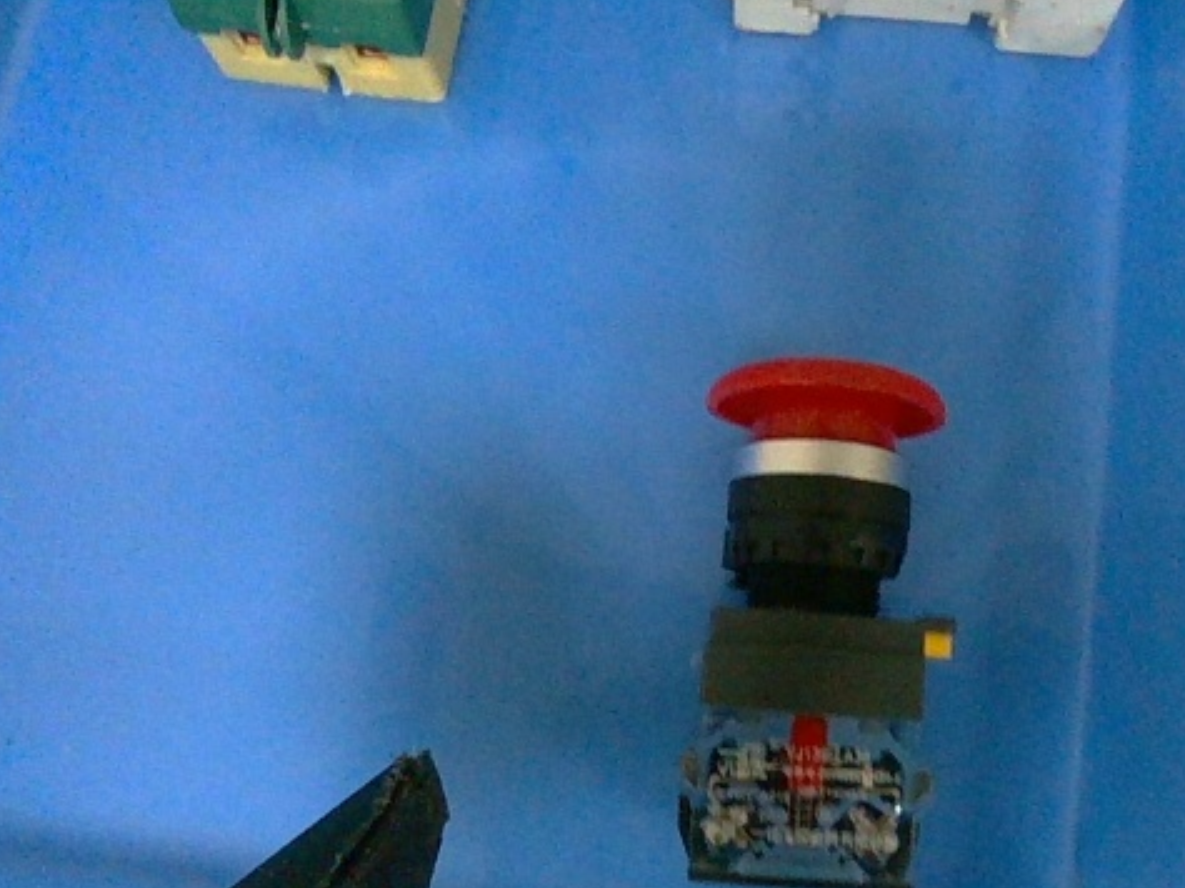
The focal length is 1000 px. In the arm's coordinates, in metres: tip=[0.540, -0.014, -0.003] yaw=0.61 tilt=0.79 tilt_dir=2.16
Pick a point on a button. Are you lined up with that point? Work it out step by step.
Button: at (816, 646)
Going straight down, the gripper lands at: (791, 785)
Error right in the image ≈ 0.004 m
Error up in the image ≈ 0.019 m
Image right, in the arm's axes = (cos(yaw), sin(yaw)) = (cos(0.61), sin(0.61)) = (0.820, 0.573)
Image up, in the arm's axes = (-sin(yaw), cos(yaw)) = (-0.573, 0.820)
Move = error right × image right + error up × image up = 0.004 × (0.820, 0.573) + 0.019 × (-0.573, 0.820) = (-0.008, 0.018) m
Goal = tip + move = (0.540, -0.014) + (-0.008, 0.018) = (0.532, 0.004) m
Length of the move = √((-0.008)² + 0.018²) = 0.01970 m
Lined up (within 0.02 m)? 0.01970 < 0.02, so yes
